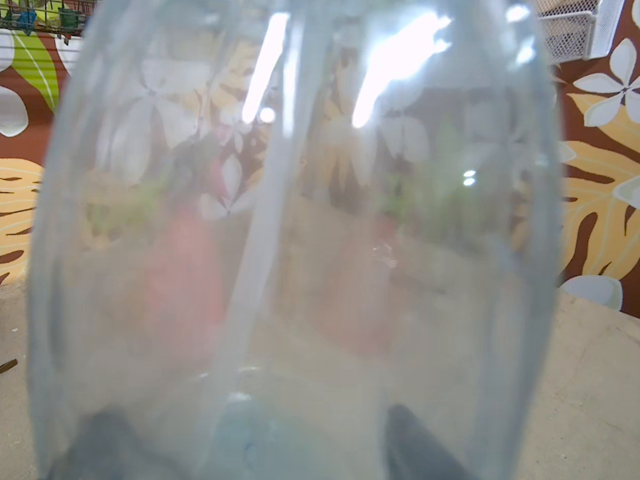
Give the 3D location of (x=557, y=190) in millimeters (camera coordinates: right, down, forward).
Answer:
(340, -70, 580)

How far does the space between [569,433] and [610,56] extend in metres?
0.442

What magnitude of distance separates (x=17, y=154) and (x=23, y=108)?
0.055 m

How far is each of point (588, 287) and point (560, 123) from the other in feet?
0.774

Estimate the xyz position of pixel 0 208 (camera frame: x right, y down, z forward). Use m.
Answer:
(-0.408, -0.037, 0.373)

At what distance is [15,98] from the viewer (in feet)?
1.159

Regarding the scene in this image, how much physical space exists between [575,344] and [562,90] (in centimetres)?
32.5

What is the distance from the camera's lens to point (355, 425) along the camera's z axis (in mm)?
84

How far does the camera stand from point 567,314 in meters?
0.504

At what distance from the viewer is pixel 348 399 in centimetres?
9.0

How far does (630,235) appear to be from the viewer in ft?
1.826

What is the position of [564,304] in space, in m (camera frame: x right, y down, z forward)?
(0.313, 0.079, 0.523)

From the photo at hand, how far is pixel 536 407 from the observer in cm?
35.7

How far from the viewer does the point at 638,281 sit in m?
0.569

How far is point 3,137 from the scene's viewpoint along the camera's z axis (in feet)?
1.165

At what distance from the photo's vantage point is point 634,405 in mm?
381

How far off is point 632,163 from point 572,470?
40.2 cm
